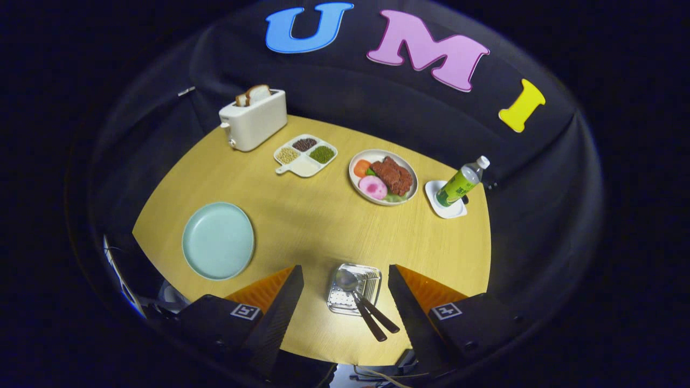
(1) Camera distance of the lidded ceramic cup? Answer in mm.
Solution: There isn't a lidded ceramic cup in this view.
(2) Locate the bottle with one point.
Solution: (461, 182)
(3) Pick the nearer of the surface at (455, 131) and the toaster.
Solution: the toaster
